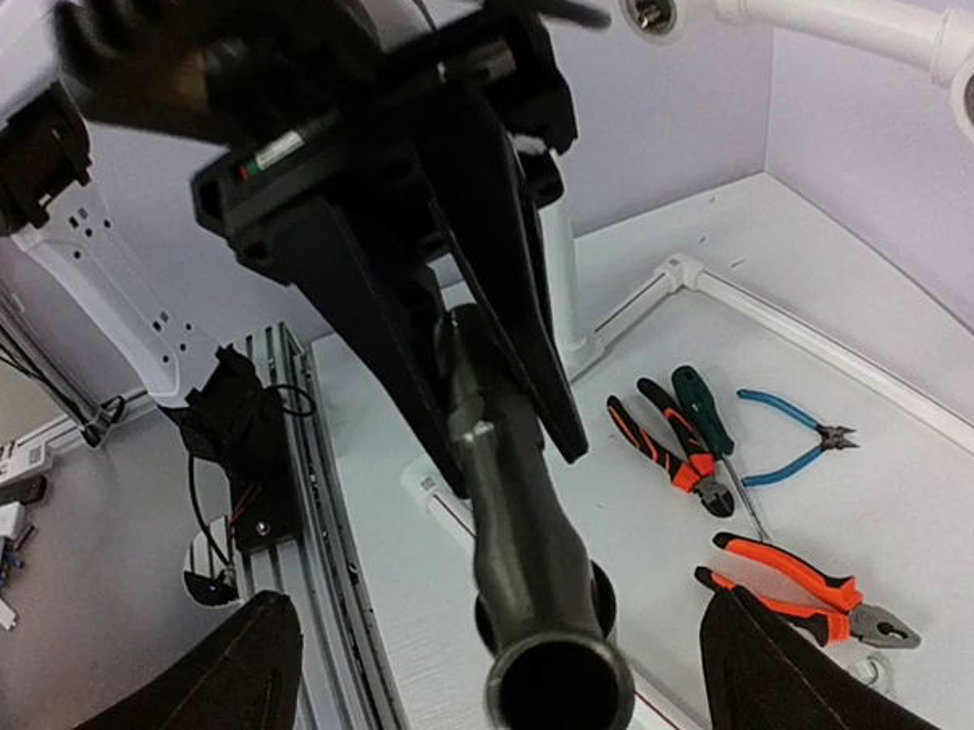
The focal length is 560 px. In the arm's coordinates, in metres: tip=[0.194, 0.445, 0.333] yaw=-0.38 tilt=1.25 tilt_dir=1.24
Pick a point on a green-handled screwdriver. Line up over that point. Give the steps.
Green-handled screwdriver: pixel (695, 394)
Spot straight below the gripper: (501, 626)
Gap right in the image ~ 0.132 m
Gap up in the image ~ 0.281 m
Image right, in the arm's axes = (cos(yaw), sin(yaw)) = (cos(-0.38), sin(-0.38)) = (0.929, -0.371)
Image up, in the arm's axes = (-sin(yaw), cos(yaw)) = (0.371, 0.929)
Move = gap right * image right + gap up * image up = 0.132 * (0.929, -0.371) + 0.281 * (0.371, 0.929) = (0.227, 0.212) m
Goal = tip + move = (0.194, 0.445) + (0.227, 0.212) = (0.421, 0.657) m
Distance to move = sqrt(0.227**2 + 0.212**2) = 0.311 m
Lined up before the move (within 0.02 m)? 0.311 >= 0.02, so no
